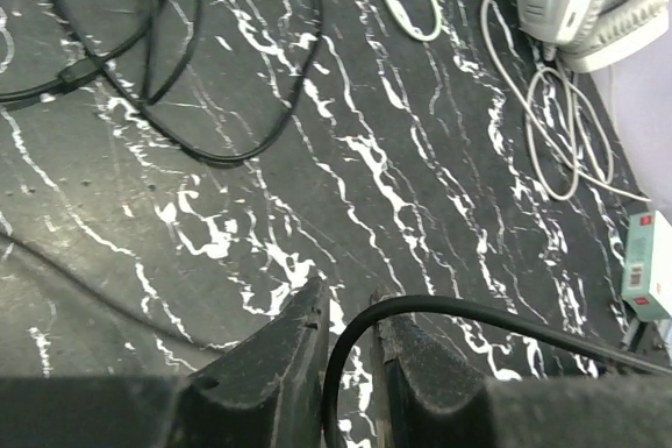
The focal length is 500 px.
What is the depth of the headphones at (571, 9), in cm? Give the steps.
Physical span ~ 14.4 cm
Edge pixels: (519, 9), (666, 9)
Apparent span = 666 - 519 = 147 px
Distance = focal length * physical span / apparent span = 500 * 14.4 / 147 = 49.0 cm
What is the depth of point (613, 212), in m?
0.576
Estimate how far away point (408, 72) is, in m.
0.390
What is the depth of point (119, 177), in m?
0.240
